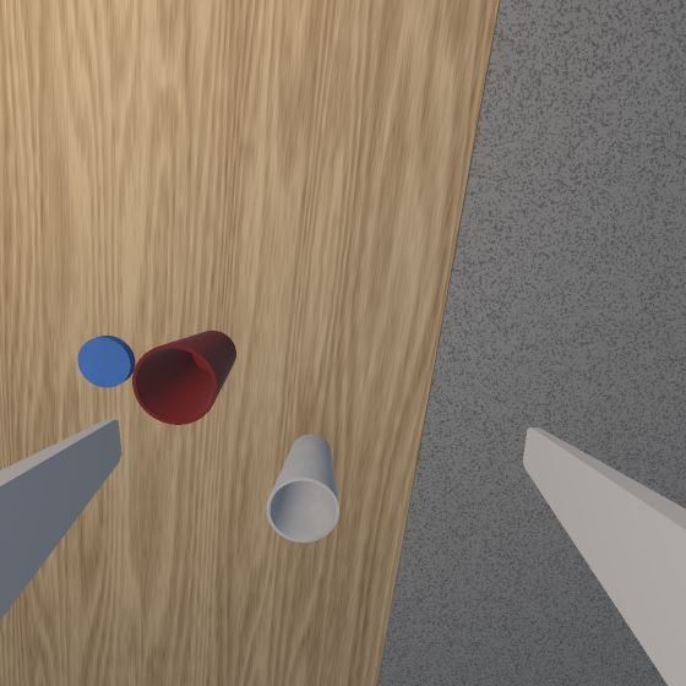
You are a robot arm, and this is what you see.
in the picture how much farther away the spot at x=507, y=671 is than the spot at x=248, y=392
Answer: 1013 millimetres.
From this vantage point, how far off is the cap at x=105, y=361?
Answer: 454 millimetres.
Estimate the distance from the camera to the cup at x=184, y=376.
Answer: 431 millimetres.
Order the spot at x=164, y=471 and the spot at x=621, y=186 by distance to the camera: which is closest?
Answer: The spot at x=164, y=471.
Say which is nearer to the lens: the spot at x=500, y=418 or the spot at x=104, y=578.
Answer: The spot at x=104, y=578.
